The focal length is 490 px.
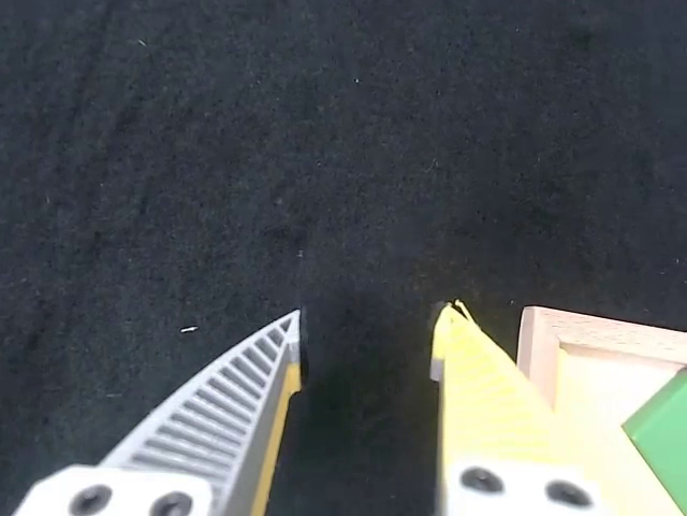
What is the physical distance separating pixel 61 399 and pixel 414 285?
109mm

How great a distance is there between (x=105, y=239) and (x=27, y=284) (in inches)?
0.98

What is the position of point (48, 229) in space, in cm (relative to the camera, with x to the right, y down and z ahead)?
(-8.4, -0.7, 14.6)

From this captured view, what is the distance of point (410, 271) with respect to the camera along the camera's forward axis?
158 mm

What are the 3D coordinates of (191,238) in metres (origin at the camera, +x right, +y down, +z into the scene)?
(-0.043, -0.004, 0.151)

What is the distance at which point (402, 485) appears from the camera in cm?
14.7

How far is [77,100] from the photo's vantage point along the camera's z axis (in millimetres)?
153

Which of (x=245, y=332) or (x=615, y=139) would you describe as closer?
(x=245, y=332)

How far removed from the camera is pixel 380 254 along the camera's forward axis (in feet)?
0.517

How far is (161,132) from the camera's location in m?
0.155

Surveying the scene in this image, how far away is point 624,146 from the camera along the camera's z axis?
0.578ft

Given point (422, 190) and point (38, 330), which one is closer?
point (38, 330)

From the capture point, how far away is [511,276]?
0.533 ft

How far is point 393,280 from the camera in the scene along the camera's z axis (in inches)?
6.17

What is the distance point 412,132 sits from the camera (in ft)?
0.546

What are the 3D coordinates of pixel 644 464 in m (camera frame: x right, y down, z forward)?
(0.099, 0.068, 0.155)

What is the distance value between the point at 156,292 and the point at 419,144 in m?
0.097

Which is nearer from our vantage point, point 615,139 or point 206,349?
point 206,349

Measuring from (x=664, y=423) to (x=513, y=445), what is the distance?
0.346 ft

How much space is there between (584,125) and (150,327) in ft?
0.531

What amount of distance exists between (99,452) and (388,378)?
85 mm
